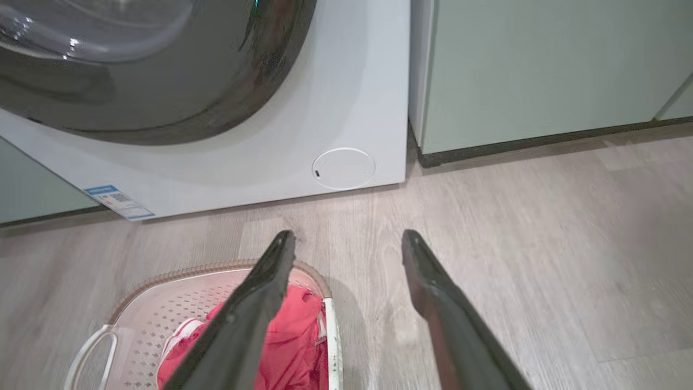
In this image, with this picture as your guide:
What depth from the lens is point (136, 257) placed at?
0.56 m

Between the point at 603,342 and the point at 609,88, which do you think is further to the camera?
the point at 609,88

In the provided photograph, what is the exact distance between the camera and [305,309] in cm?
33.4

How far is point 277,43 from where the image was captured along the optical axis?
0.26 m

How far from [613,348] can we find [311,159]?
0.50m

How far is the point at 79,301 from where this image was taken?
51.9 centimetres

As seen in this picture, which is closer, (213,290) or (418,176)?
(213,290)

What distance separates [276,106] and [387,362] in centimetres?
38.9

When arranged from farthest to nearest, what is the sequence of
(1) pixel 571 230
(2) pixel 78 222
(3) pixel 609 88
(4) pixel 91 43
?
(2) pixel 78 222
(1) pixel 571 230
(3) pixel 609 88
(4) pixel 91 43

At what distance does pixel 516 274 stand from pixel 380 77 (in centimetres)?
36.1

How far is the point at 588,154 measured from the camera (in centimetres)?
51.1

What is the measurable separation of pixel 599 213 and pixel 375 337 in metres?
0.43

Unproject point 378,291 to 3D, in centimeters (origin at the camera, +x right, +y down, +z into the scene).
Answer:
(5.5, 16.1, 43.2)

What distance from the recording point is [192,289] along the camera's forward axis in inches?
14.03

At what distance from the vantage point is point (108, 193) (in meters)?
0.49

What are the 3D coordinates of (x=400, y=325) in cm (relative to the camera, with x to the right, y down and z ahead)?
(8.4, 20.0, 39.9)

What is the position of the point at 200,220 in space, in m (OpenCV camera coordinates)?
(-0.317, 0.061, 0.579)

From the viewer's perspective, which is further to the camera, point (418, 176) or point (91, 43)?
point (418, 176)

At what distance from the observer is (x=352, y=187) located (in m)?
0.51

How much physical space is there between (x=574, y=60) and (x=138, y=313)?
0.67 m

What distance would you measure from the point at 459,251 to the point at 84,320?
28.33 inches

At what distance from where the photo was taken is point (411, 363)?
1.212ft

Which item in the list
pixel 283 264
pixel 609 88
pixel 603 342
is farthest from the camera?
pixel 609 88
